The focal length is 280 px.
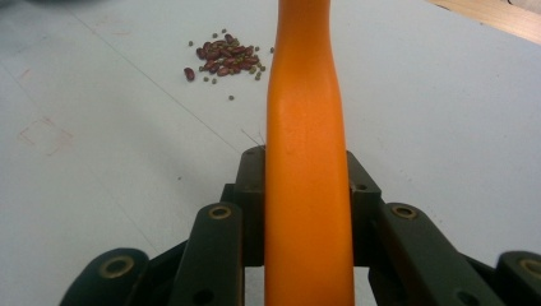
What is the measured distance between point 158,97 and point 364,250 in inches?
9.33

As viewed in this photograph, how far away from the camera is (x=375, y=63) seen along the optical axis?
0.913 ft

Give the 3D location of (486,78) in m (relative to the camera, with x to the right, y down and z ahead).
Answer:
(0.209, -0.072, 0.265)

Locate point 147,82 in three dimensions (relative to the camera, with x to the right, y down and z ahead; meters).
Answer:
(-0.120, -0.069, 0.270)

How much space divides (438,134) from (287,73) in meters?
0.199

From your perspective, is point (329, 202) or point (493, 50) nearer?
point (329, 202)

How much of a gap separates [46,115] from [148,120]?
96mm

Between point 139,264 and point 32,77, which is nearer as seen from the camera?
point 139,264

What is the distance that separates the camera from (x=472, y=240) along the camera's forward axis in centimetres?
18.9

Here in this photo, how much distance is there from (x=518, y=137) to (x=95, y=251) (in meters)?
0.341

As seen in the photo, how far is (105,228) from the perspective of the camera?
196 mm

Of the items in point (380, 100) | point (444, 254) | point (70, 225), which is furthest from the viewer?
point (380, 100)

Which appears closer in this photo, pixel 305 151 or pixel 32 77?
pixel 305 151

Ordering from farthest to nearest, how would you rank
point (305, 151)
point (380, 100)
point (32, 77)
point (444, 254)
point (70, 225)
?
point (32, 77), point (380, 100), point (70, 225), point (305, 151), point (444, 254)

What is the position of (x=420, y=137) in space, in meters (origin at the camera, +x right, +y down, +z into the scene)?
(0.127, -0.013, 0.233)

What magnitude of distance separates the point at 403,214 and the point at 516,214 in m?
0.193

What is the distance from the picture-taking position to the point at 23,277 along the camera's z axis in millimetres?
181

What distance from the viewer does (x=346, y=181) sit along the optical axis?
78mm

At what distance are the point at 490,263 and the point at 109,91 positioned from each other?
0.338 m

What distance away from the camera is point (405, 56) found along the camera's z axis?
0.282m

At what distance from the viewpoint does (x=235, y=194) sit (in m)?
0.078

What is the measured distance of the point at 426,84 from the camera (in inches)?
10.32

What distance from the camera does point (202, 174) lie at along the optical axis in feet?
0.713
